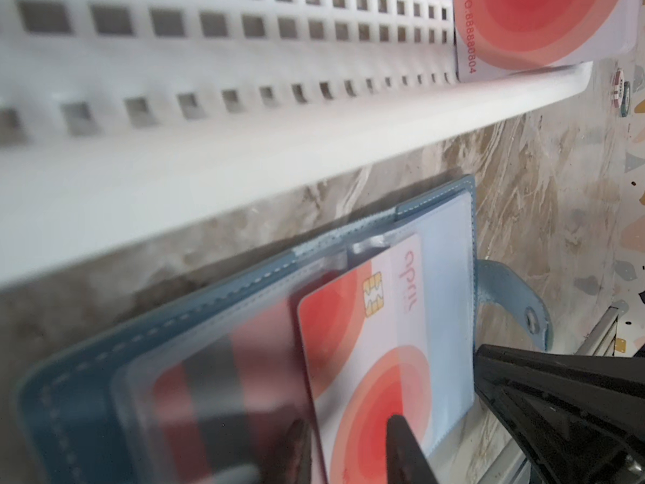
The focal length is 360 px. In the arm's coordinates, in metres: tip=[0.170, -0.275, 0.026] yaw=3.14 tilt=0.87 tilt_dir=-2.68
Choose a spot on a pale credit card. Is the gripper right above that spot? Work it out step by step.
Pale credit card: at (373, 376)
Spot straight below the gripper: (322, 430)
Error right in the image ≈ 0.021 m
Error up in the image ≈ 0.006 m
Image right, in the arm's axes = (cos(yaw), sin(yaw)) = (cos(3.14), sin(3.14)) = (-1.000, 0.002)
Image up, in the arm's axes = (-sin(yaw), cos(yaw)) = (-0.002, -1.000)
Move = error right × image right + error up × image up = 0.021 × (-1.000, 0.002) + 0.006 × (-0.002, -1.000) = (-0.021, -0.006) m
New position = tip + move = (0.170, -0.275) + (-0.021, -0.006) = (0.149, -0.281) m
Distance to move = √((-0.021)² + (-0.006)²) = 0.022 m
Lined up (within 0.02 m)? 0.022 ≥ 0.02, so no
